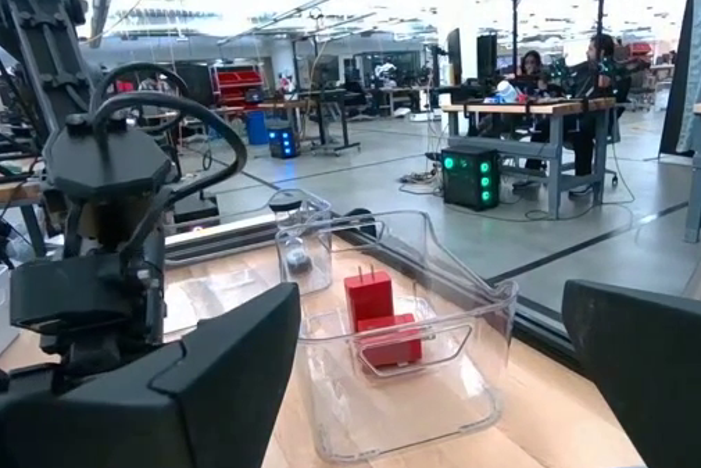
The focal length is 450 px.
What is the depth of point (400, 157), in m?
5.057
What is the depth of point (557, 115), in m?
3.151
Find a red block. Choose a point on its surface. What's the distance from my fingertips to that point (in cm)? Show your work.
Where the fingertips would meet: at (439, 304), depth ≈ 10.9 cm
Red block: at (367, 288), depth ≈ 46.7 cm
Forward = object depth − fingertip depth = 46.7 − 10.9 = 35.8 cm
Right of the fingertips ≈ -4.0 cm
Down from the fingertips ≈ 4.4 cm
Straight-line distance = √(forward² + right² + down²) = √(35.8² + (-4.0)² + 4.4²) = 36.3 cm
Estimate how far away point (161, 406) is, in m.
0.056
